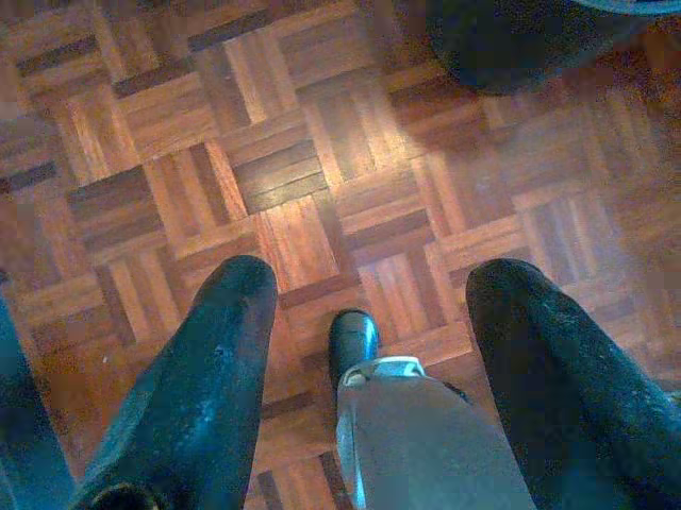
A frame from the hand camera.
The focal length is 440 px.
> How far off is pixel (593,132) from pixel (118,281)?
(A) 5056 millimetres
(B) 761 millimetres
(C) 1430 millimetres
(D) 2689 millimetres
B
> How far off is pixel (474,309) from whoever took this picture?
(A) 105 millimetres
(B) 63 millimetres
A
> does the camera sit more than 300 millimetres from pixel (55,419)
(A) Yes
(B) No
A
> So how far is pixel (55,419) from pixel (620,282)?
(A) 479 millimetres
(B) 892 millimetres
B
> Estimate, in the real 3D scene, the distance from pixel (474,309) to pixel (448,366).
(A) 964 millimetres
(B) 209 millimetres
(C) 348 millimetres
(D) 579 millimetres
D
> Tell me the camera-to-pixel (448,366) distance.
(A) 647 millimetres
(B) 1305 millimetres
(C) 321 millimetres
A
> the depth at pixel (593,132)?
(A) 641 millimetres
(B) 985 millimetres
A
